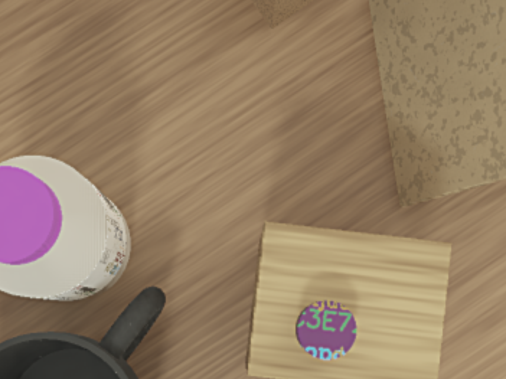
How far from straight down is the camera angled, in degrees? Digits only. 9
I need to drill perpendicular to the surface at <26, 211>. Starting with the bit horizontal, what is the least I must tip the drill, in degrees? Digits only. 90
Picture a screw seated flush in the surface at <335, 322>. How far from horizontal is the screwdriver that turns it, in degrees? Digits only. 90
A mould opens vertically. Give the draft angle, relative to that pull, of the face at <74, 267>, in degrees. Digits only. 28
